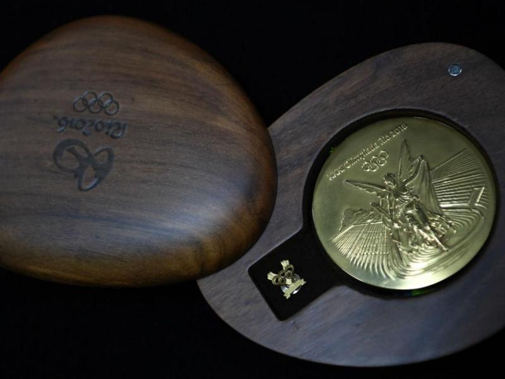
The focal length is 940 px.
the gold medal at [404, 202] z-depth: 0.436 m.
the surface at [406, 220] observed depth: 0.435 m.
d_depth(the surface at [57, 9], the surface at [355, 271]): 0.112 m.
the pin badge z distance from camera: 0.441 m.
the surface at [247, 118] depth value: 0.440 m.
